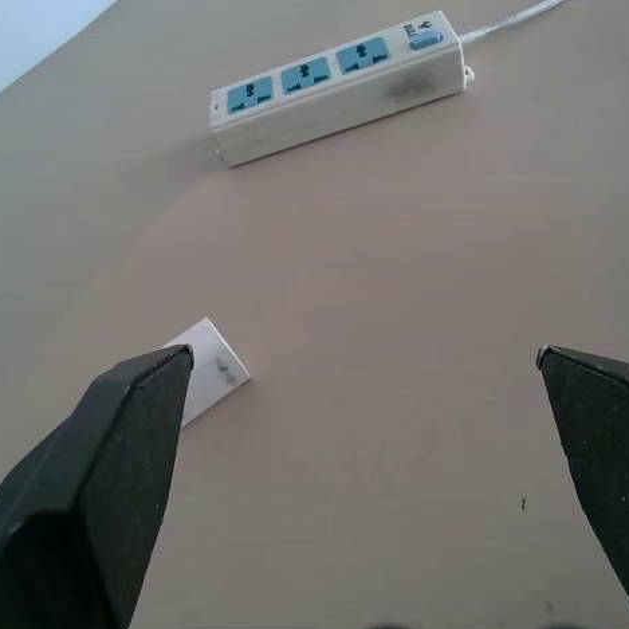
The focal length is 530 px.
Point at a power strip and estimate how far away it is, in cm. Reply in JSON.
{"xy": [404, 66], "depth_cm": 34.6}
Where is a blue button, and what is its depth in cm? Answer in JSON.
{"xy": [425, 39], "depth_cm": 34.3}
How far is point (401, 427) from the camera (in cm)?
23.3
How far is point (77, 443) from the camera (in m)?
0.065
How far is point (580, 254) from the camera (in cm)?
25.5
